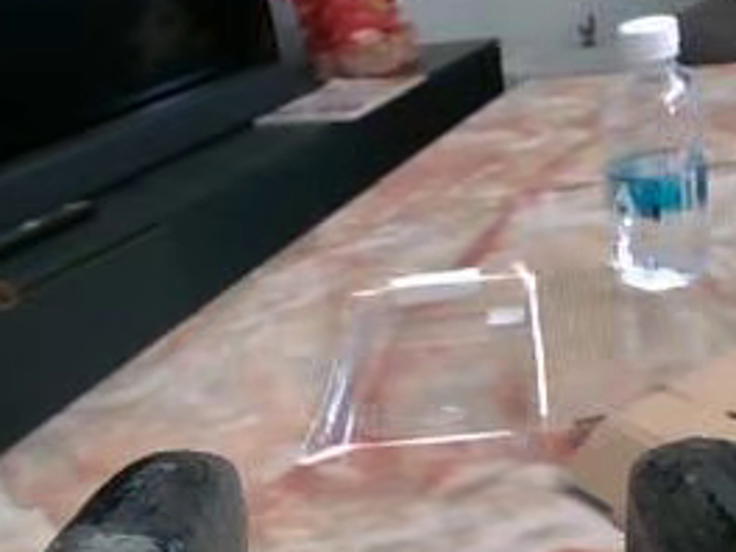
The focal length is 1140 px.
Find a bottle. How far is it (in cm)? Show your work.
Location: (659, 188)
Edge pixels: (647, 18), (664, 288)
Size in the image = sqrt((664 - 647)**2 + (288 - 18)**2) = 271 px
True size ~ 13.7 cm
Distance = focal length * true size / size in the image = 1140 * 13.7 / 271 = 57.6 cm
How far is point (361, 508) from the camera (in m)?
0.458
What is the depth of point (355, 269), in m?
0.729
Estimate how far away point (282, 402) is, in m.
0.563
